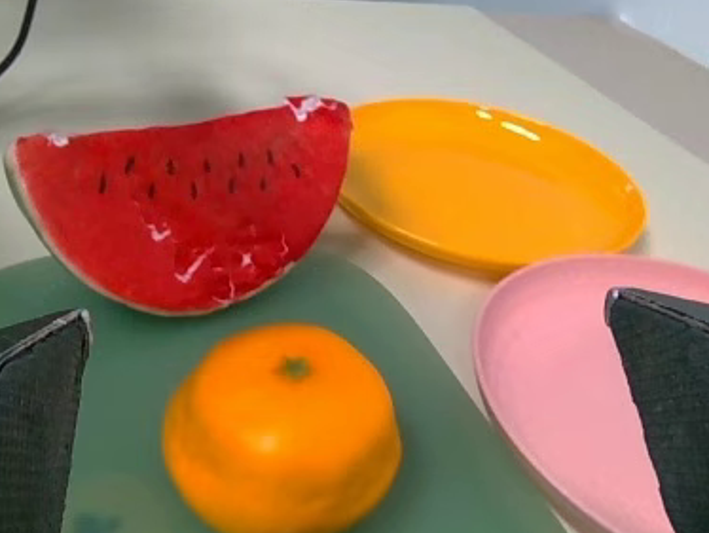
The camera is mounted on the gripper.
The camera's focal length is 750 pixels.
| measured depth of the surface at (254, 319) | 33 centimetres |
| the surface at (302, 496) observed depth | 21 centimetres |
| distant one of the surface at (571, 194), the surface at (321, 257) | The surface at (571, 194) |
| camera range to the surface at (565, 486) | 28 centimetres |
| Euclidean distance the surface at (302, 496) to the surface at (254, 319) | 13 centimetres |
